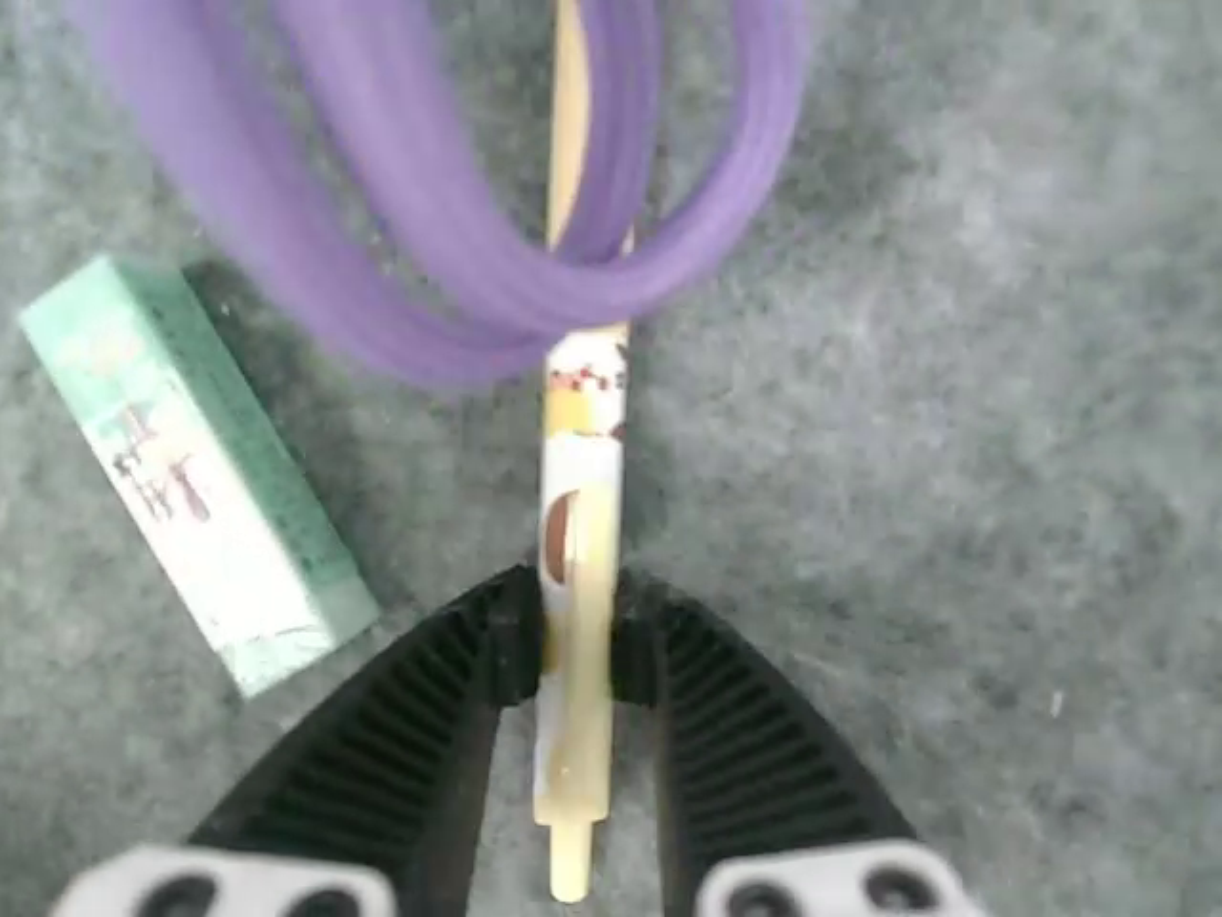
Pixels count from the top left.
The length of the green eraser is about 6.1 cm.
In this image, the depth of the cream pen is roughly 11.7 cm.
